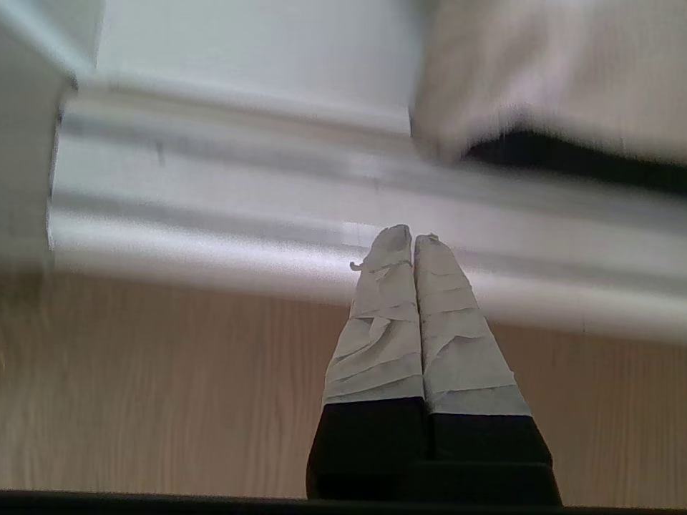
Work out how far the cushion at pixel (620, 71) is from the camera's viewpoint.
196 mm
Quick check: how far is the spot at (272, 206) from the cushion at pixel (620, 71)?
191 mm
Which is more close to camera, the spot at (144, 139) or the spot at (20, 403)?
The spot at (144, 139)
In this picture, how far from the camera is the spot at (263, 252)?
289 mm
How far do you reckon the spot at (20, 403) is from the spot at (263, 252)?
207 mm
